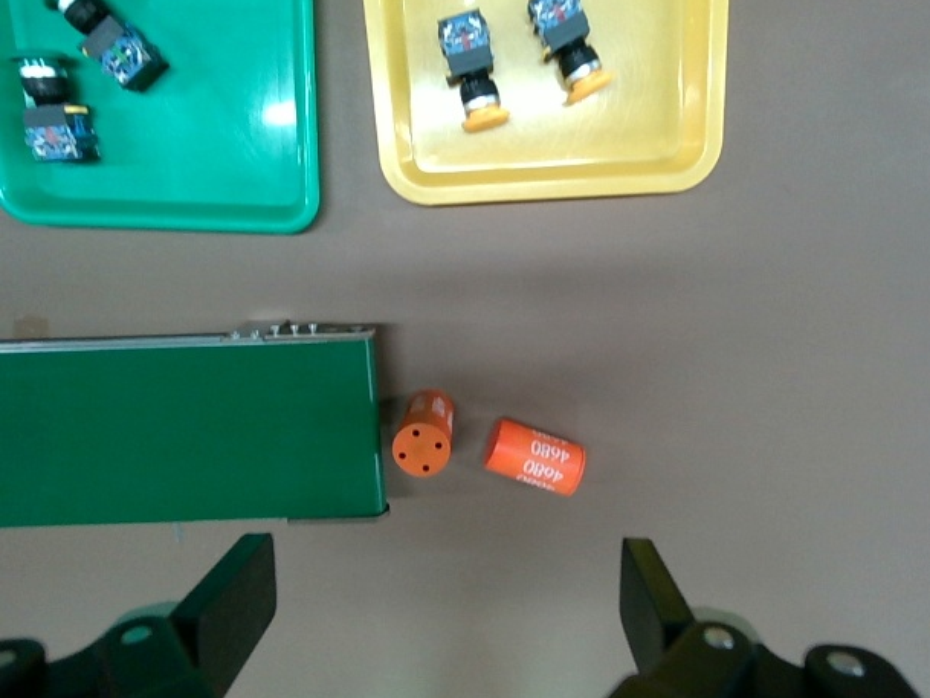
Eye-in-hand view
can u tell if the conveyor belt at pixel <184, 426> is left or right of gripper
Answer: left
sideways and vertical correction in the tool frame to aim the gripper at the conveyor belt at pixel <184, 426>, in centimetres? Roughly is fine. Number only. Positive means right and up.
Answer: (-23, -4)
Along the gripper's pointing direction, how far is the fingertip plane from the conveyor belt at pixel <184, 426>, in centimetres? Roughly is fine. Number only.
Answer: 29
